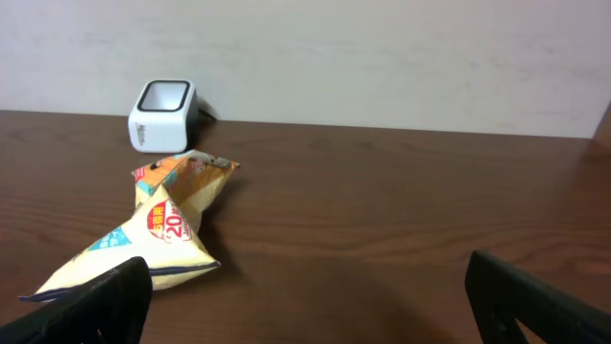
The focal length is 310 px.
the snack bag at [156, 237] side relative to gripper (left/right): Left.
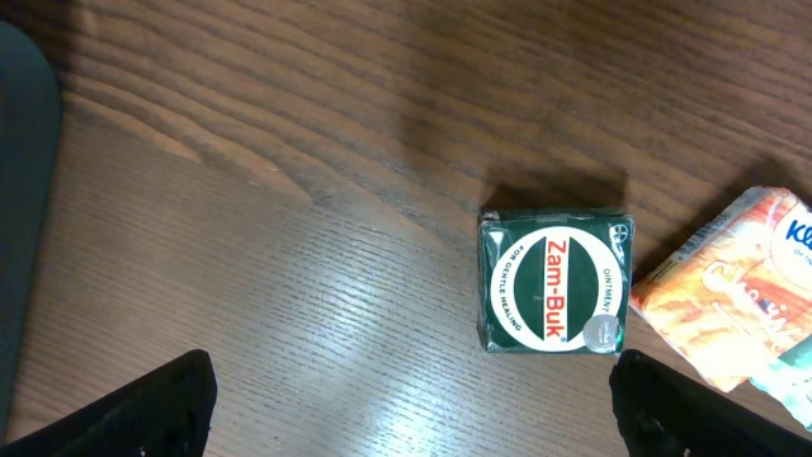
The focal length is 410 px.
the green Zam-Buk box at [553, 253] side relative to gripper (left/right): Right.
